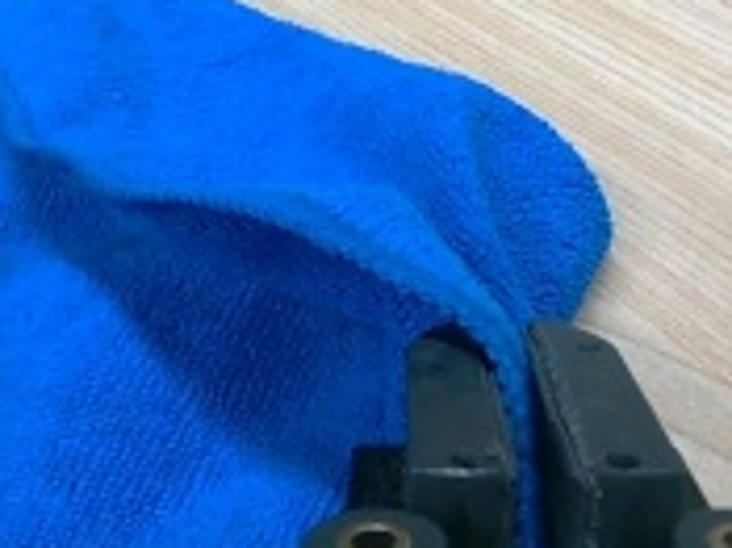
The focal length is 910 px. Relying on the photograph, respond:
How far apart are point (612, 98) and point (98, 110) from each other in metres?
0.120

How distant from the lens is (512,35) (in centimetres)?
22.8

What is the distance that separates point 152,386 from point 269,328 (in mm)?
25

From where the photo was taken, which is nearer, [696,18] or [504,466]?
[504,466]

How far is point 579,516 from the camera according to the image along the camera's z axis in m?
0.075

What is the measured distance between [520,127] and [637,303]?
4.2 centimetres

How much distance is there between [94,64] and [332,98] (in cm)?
7.1

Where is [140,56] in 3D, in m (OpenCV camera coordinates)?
(-0.055, -0.053, 0.230)

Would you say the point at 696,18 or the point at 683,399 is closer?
the point at 683,399

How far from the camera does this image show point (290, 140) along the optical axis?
0.194m

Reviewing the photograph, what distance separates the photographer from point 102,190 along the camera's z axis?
0.198 meters

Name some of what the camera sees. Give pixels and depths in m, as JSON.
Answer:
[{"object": "cloth", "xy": [60, 357], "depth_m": 0.179}]

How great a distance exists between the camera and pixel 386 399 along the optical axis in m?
0.153

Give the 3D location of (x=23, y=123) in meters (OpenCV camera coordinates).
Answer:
(-0.081, -0.035, 0.223)

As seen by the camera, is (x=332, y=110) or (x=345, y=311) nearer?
(x=345, y=311)

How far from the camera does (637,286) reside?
0.175m

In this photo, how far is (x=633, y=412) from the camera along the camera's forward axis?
0.084 metres

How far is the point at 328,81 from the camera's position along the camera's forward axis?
20.1 centimetres
